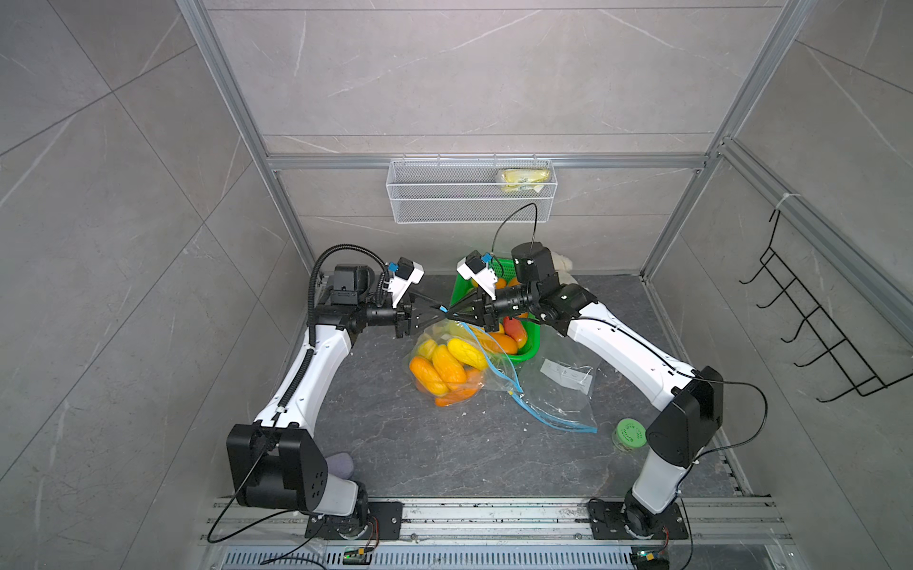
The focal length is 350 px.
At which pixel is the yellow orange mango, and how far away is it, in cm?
(424, 372), 83.5 cm
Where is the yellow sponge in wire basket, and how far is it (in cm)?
(512, 179), 86.9 cm
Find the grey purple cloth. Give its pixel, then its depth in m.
(342, 464), 0.804 m
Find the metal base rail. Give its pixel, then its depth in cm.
(254, 534), 75.1 cm
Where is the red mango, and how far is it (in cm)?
(514, 328), 102.2 cm
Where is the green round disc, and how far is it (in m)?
(635, 432), 0.832 m
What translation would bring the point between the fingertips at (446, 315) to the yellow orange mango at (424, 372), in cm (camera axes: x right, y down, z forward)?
-5.9, 14.2, 13.8
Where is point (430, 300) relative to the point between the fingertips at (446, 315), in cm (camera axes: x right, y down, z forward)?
-3.5, -3.0, 3.1
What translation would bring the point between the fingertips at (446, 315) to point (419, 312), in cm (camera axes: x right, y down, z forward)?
-4.9, -0.6, -3.4
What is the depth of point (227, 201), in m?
0.804
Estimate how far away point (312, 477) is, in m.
0.439
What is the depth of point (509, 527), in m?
0.745
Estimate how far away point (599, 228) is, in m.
1.120
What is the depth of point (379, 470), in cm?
82.5
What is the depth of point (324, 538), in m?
0.726
